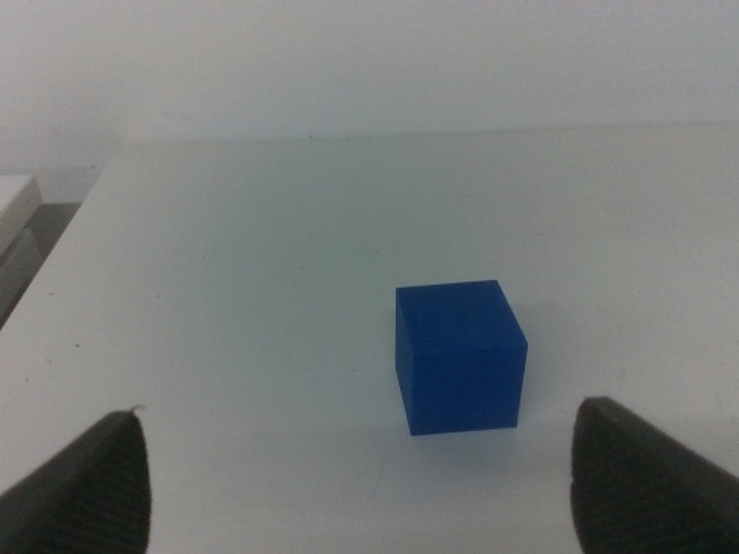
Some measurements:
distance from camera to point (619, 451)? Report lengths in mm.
102 mm
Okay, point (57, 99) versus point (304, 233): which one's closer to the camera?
point (304, 233)
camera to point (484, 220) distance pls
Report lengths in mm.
488 mm
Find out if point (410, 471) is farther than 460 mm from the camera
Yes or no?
no
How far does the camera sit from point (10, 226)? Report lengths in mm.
505 mm
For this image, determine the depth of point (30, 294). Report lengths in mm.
424 mm
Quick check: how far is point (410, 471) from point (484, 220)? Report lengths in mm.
228 mm
